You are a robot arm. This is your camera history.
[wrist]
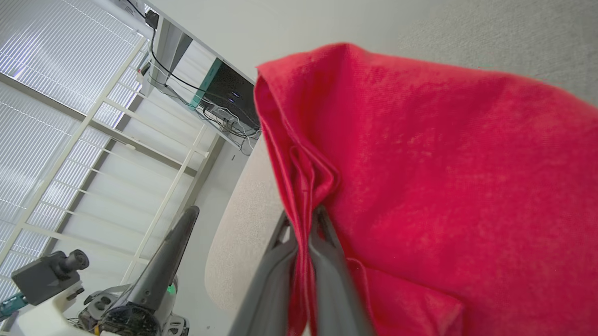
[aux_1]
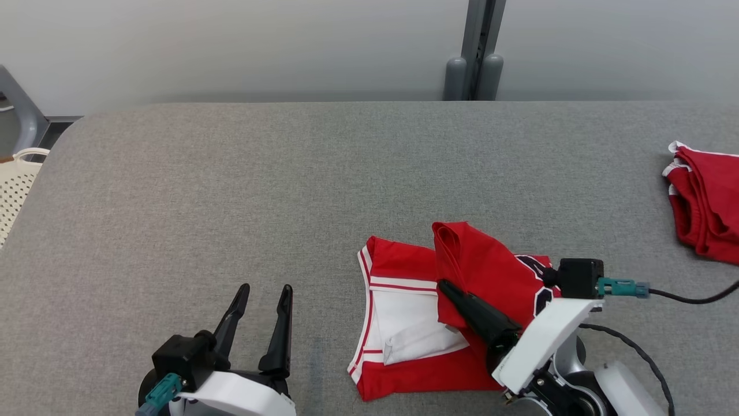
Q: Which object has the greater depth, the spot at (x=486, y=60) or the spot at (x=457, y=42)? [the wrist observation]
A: the spot at (x=457, y=42)
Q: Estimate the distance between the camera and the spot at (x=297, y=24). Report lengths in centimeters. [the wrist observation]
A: about 75.9 centimetres
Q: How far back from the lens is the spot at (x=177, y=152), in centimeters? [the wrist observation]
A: about 230.5 centimetres
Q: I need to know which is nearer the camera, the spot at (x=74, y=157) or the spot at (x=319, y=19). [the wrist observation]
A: the spot at (x=319, y=19)
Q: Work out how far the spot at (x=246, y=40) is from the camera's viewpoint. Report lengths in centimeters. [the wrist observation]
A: about 87.7 centimetres
